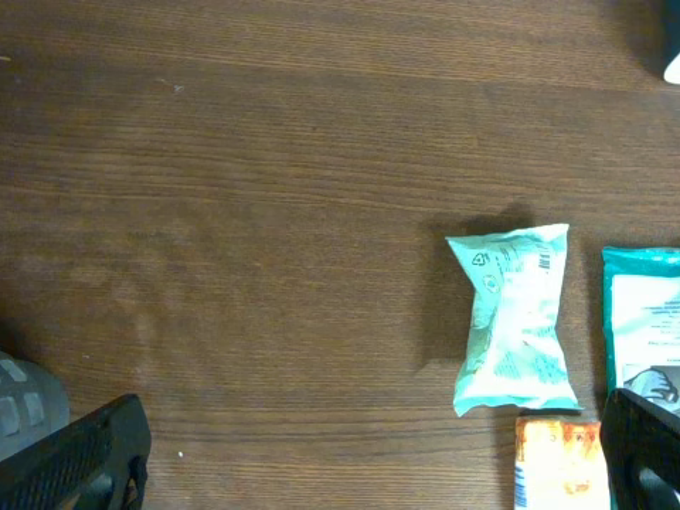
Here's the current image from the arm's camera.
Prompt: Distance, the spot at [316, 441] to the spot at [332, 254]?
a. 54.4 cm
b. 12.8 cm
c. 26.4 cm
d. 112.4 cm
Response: b. 12.8 cm

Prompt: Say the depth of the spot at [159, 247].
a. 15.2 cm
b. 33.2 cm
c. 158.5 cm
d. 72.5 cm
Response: b. 33.2 cm

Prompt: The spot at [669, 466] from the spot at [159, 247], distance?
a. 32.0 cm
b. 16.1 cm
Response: a. 32.0 cm

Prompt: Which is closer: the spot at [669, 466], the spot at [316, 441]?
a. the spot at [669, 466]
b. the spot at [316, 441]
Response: a. the spot at [669, 466]

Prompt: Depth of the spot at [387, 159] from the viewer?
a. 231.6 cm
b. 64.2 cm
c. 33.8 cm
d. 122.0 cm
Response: c. 33.8 cm

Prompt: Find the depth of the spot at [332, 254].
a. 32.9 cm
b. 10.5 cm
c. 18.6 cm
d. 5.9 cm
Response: a. 32.9 cm

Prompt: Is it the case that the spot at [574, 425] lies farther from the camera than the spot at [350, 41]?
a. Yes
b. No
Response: b. No

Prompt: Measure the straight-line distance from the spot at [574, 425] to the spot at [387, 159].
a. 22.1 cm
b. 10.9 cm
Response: a. 22.1 cm

